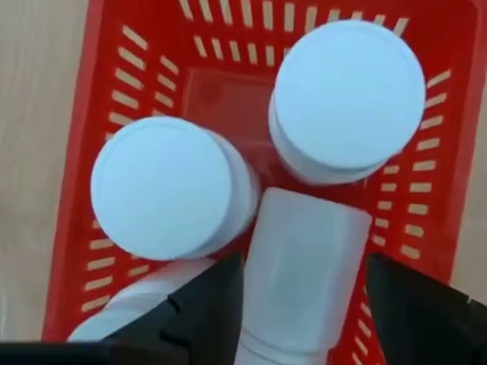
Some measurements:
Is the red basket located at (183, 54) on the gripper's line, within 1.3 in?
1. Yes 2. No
2

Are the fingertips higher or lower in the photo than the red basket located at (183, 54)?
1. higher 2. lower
2

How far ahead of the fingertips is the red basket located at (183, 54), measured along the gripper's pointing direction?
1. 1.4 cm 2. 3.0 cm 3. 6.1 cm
3

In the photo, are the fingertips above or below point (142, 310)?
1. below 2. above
2

